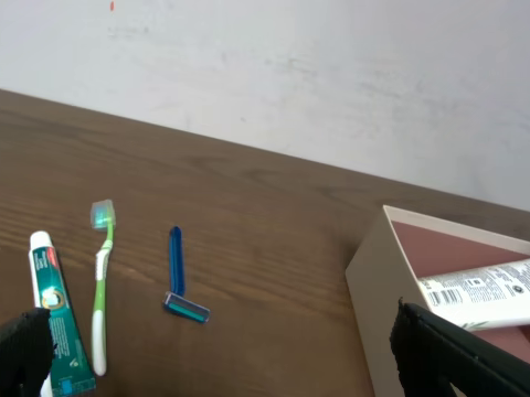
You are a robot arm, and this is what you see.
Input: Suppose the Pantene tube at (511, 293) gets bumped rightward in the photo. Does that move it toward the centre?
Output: No
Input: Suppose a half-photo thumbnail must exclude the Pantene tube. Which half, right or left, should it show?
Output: Left
